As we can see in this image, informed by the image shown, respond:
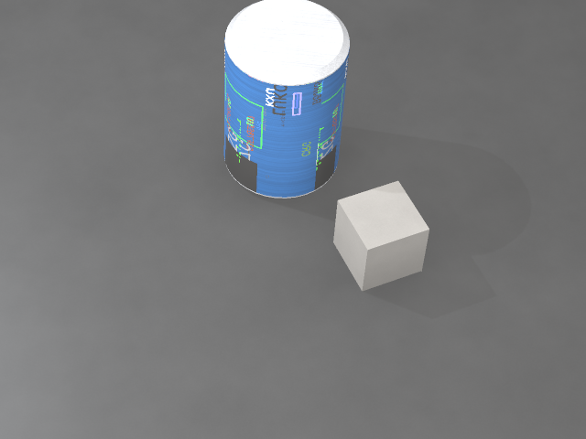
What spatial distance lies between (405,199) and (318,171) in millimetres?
66

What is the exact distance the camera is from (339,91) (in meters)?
0.850

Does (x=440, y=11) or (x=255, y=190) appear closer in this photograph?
(x=255, y=190)

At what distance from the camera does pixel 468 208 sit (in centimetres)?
90.5

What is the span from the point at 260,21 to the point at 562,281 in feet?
0.796

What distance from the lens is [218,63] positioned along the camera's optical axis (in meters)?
0.978

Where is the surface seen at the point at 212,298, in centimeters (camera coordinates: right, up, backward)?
(-4.8, -4.7, -85.2)

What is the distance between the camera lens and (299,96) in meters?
0.828

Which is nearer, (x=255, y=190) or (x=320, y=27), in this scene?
(x=320, y=27)

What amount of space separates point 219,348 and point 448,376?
134mm

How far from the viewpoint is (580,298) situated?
0.864 meters

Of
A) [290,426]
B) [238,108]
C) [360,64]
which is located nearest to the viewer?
[290,426]

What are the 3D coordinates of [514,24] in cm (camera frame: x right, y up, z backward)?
(15.8, 13.9, -101.5)

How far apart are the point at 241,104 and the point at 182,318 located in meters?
0.132

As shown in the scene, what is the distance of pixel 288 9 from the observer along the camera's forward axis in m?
0.854

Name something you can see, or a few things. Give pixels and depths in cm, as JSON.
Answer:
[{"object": "block", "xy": [380, 235], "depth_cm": 83.6}]

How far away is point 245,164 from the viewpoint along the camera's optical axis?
885 millimetres

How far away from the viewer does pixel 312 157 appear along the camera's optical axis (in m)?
0.876
